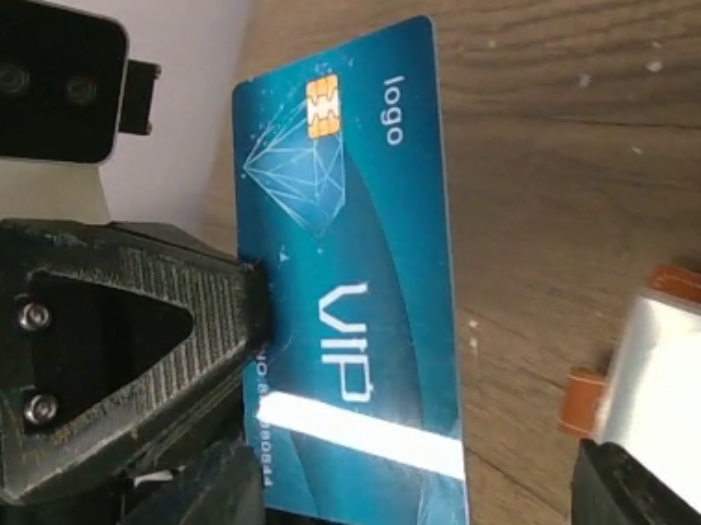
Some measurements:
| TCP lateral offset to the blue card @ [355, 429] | Left by 1.1 centimeters |
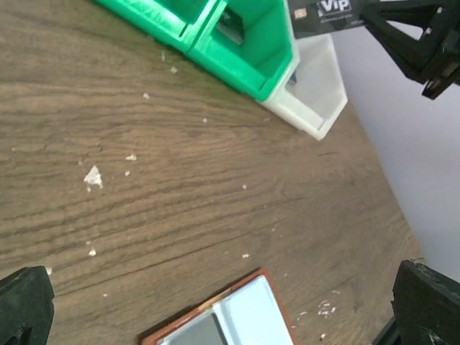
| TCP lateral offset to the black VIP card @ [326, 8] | Right by 10.2 centimeters |
